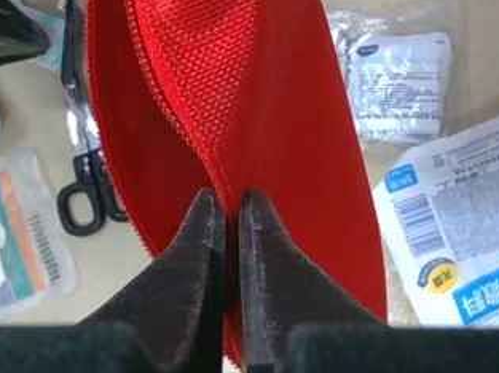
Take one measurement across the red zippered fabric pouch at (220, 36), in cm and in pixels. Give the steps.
Real span ≈ 6.1 cm
Endpoints: (90, 69), (323, 10)
Span in the image = √((323 - 90)² + (69 - 10)²) = 240 px
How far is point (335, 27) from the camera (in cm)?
37.0
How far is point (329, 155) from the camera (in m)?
0.177
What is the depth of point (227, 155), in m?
0.129
